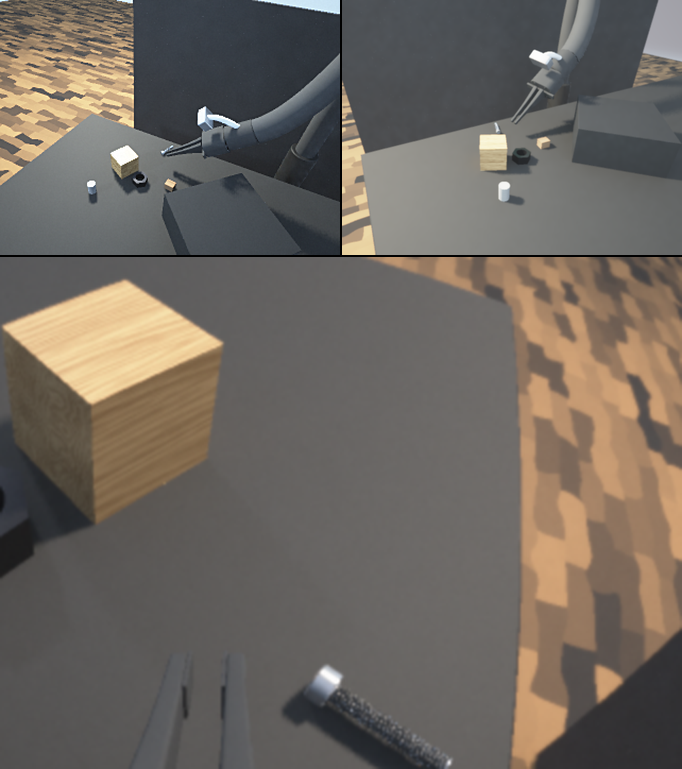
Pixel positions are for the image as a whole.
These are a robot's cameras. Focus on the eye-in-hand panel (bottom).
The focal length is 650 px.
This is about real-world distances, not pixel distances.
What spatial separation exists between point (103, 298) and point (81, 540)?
92 millimetres

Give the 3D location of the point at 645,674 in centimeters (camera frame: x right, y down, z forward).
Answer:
(35.4, 18.5, 68.9)

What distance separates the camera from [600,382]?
5.525 feet

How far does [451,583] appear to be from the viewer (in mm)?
251

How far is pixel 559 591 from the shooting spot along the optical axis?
3.673 ft

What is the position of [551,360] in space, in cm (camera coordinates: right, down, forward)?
(58.0, -40.9, 169.4)

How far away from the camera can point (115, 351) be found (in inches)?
8.12

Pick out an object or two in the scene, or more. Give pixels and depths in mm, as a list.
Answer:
- cube [110,396]: 192 mm
- bolt [372,721]: 194 mm

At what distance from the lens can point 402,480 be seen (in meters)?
0.284

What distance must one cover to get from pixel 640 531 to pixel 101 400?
4.319 ft

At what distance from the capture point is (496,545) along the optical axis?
27.2 centimetres

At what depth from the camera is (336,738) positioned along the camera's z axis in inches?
7.73

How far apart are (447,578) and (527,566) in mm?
939

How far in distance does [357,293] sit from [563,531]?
3.129 feet

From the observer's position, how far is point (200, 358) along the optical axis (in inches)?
8.56
